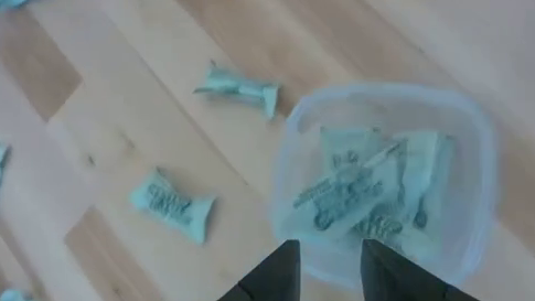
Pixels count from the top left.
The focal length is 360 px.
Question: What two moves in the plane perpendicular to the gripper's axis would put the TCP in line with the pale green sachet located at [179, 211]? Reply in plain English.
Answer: Aligning the claw with the pale green sachet located at [179, 211] in the tool frame takes 0.085 m left and 0.036 m down.

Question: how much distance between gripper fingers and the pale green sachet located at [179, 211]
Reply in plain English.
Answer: The distance from the fingertips to the pale green sachet located at [179, 211] is 0.145 m.

